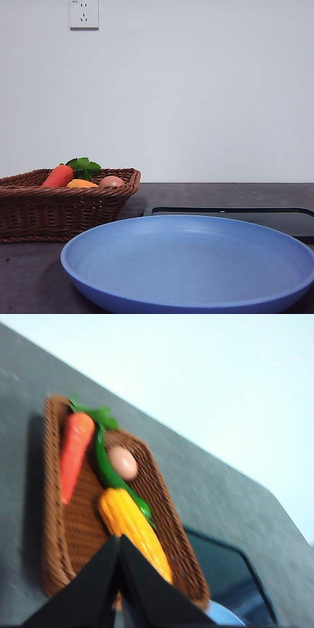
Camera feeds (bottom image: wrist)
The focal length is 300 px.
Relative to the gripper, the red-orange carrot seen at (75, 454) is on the left.
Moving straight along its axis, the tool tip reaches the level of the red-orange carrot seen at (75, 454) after 0.26 meters.
